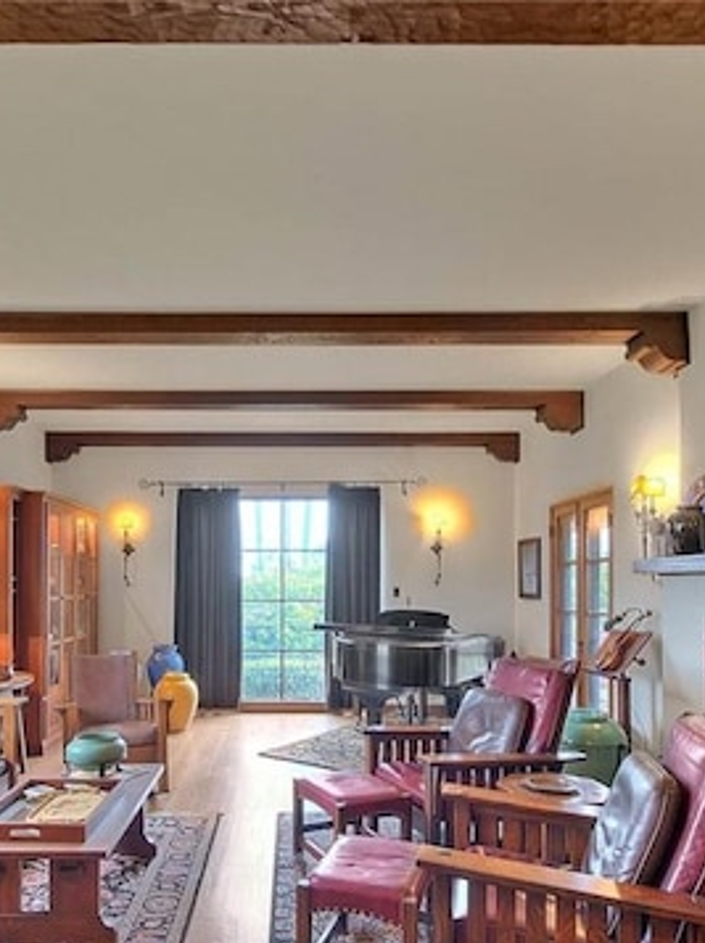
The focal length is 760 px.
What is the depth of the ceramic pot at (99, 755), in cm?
377.1
